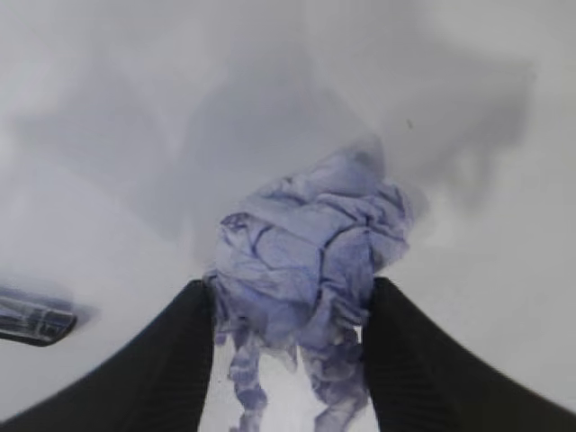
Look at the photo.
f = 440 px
Do you know how far the fingertips are from the crumpled bluish waste paper at pixel <306, 256>, in cm? Reply in plain English. The crumpled bluish waste paper at pixel <306, 256> is 1.9 cm away.
